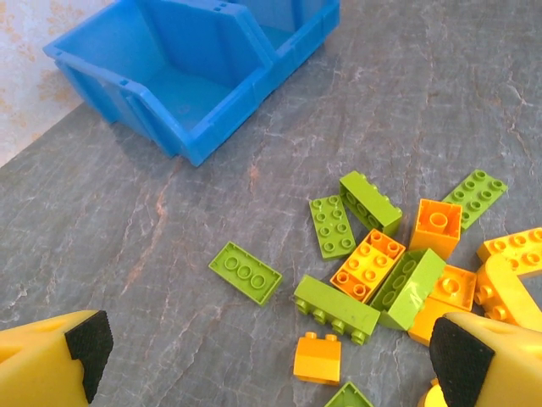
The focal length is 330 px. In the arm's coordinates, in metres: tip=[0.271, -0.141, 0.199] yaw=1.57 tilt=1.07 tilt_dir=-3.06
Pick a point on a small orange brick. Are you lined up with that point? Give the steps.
Small orange brick: at (318, 358)
Spot straight below the gripper: (313, 396)
Gap right in the picture ~ 0.007 m
Gap up in the picture ~ 0.020 m
Picture right, in the arm's axes = (cos(yaw), sin(yaw)) = (cos(1.57), sin(1.57)) = (0.001, 1.000)
Picture up, in the arm's axes = (-sin(yaw), cos(yaw)) = (-1.000, 0.001)
Move = gap right * picture right + gap up * picture up = 0.007 * (0.001, 1.000) + 0.020 * (-1.000, 0.001) = (-0.020, 0.007) m
Goal = tip + move = (0.271, -0.141) + (-0.020, 0.007) = (0.251, -0.134) m
Distance to move = sqrt((-0.020)**2 + 0.007**2) = 0.021 m
Lined up (within 0.02 m)? 0.021 >= 0.02, so no
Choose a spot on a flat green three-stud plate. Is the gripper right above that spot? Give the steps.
Flat green three-stud plate: at (244, 272)
Spot straight below the gripper: (313, 396)
Gap right in the picture ~ -0.055 m
Gap up in the picture ~ 0.099 m
Picture right, in the arm's axes = (cos(yaw), sin(yaw)) = (cos(1.57), sin(1.57)) = (0.001, 1.000)
Picture up, in the arm's axes = (-sin(yaw), cos(yaw)) = (-1.000, 0.001)
Move = gap right * picture right + gap up * picture up = -0.055 * (0.001, 1.000) + 0.099 * (-1.000, 0.001) = (-0.099, -0.055) m
Goal = tip + move = (0.271, -0.141) + (-0.099, -0.055) = (0.172, -0.196) m
Distance to move = sqrt((-0.099)**2 + (-0.055)**2) = 0.113 m
Lined up (within 0.02 m)? 0.113 >= 0.02, so no
